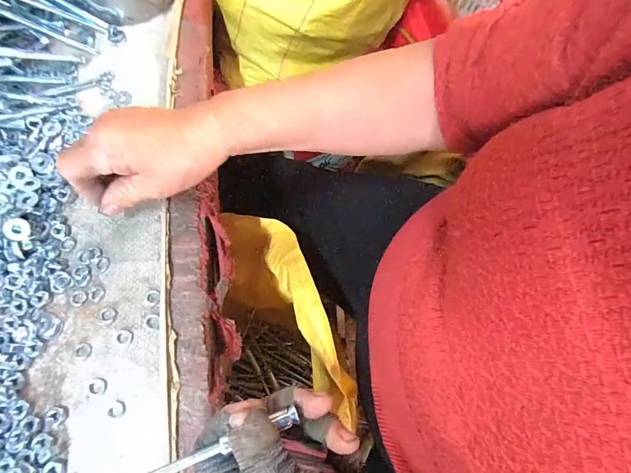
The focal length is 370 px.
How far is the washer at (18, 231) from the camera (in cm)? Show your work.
Opposite edges: (2, 229), (31, 229)
Actual span ≈ 2.4 cm
Apparent span = 31 − 2 = 29 px
Depth = focal length × actual span / apparent span = 370 × 2.4 / 29 = 30.6 cm
